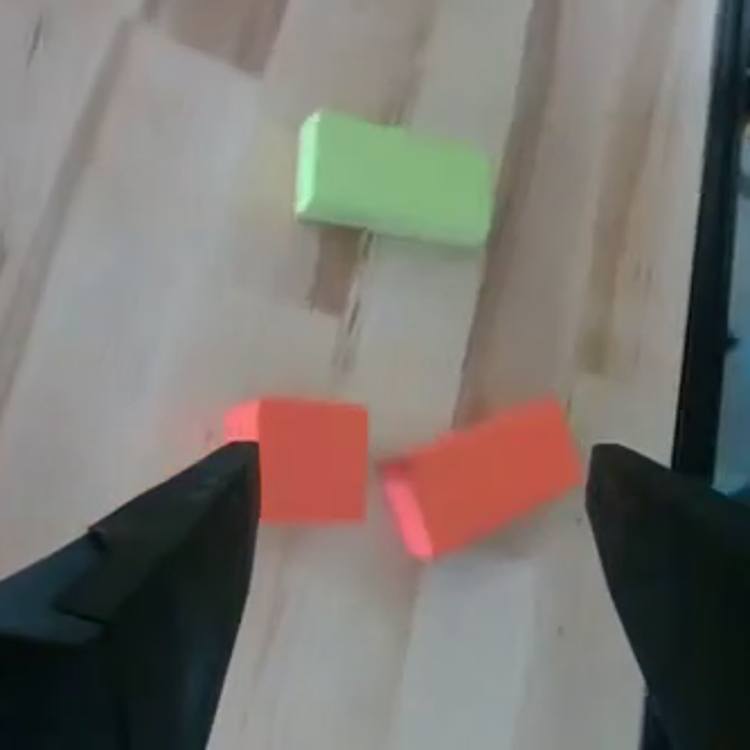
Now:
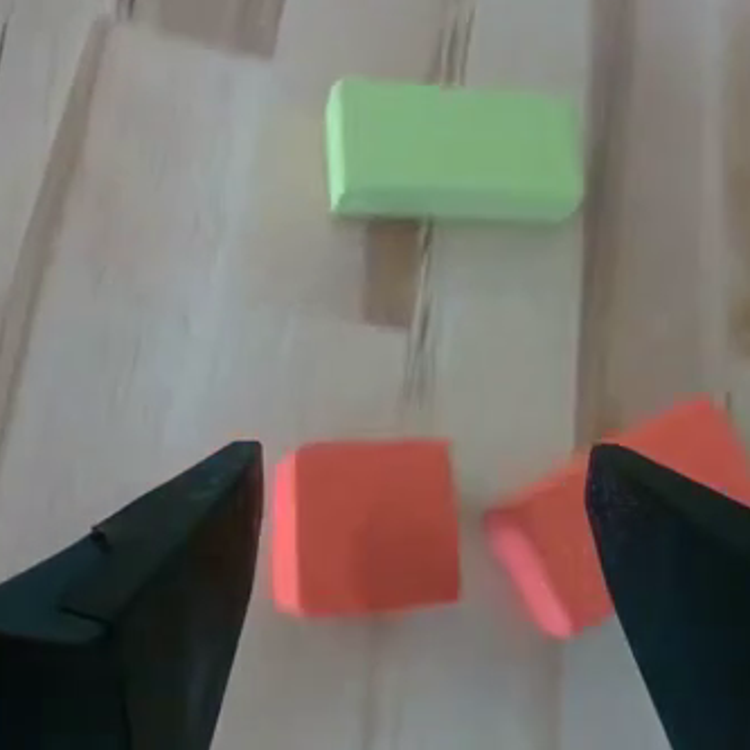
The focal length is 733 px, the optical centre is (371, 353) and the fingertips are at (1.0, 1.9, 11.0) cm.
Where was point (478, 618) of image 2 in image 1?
[366, 539]
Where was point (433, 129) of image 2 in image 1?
[385, 164]
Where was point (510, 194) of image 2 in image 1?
[435, 223]
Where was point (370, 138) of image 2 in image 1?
[336, 164]
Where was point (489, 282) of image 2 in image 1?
[409, 287]
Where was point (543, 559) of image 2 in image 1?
[420, 501]
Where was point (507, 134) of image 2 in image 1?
[440, 176]
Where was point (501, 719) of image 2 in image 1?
[373, 612]
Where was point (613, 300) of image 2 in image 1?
[498, 313]
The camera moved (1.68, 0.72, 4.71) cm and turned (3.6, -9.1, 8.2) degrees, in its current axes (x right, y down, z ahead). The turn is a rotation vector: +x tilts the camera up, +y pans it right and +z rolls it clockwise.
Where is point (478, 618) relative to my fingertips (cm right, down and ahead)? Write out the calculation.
In image 1: (366, 539)
Lens distortion: small
With the camera's turn undone = (366, 539) rotated by (-3.6, 9.1, -8.2) degrees = (515, 582)
Parallax in x = 515 - 478 = 37 px
Pixels from centre = 515 - 371 = 144 px
Depth = (focal length * move right - pixels from centre * move ahead) / parallax = (733 * 1.68 - 144 * 4.71) / 37 = (1231.44 - 678.24) / 37 = 553.2 / 37 = 15.0 cm
Right of the camera = (x - centre x) * depth / focal length = (478 - 371) * 15.0 / 733 = 2.2 cm
Down from the camera = (y - centre y) * depth / focal length = (618 - 353) * 15.0 / 733 = 5.4 cm
Offset = (right, down, depth) - fingertips = (2.2, 5.4, 15.0) - (1.0, 1.9, 11.0) = (1.2, 3.5, 4.0) cm
Would the fingertips close on that exact spot? no
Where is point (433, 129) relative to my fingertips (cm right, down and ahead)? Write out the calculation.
In image 1: (385, 164)
Lens distortion: small
With the camera's turn undone = (385, 164) rotated by (-3.6, 9.1, -8.2) degrees = (477, 202)
Parallax in y = 202 - 129 = 73 px
Pixels from centre = 202 - 353 = -151 px
Depth = (focal length * move down - pixels from centre * move ahead) / parallax = (733 * 0.72 - (-151) * 4.71) / 73 = (527.76 - (-711.21)) / 73 = 1238.97 / 73 = 17.0 cm
Right of the camera = (x - centre x) * depth / focal length = (433 - 371) * 17.0 / 733 = 1.4 cm
Down from the camera = (y - centre y) * depth / focal length = (129 - 353) * 17.0 / 733 = -5.2 cm
Offset = (right, down, depth) - fingertips = (1.4, -5.2, 17.0) - (1.0, 1.9, 11.0) = (0.4, -7.1, 6.0) cm
Would the fingertips close on that exact spot? no
